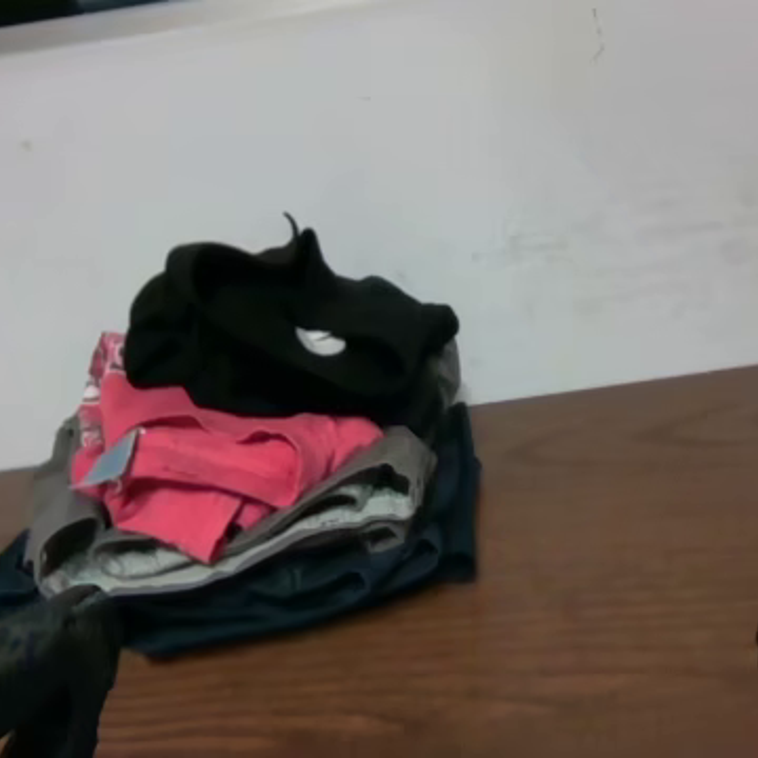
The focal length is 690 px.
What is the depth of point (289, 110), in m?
0.552
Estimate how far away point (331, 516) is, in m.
0.377
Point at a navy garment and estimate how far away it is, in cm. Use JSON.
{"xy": [308, 586], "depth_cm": 37.6}
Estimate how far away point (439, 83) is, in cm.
54.7
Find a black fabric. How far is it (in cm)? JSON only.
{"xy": [220, 312], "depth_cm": 37.7}
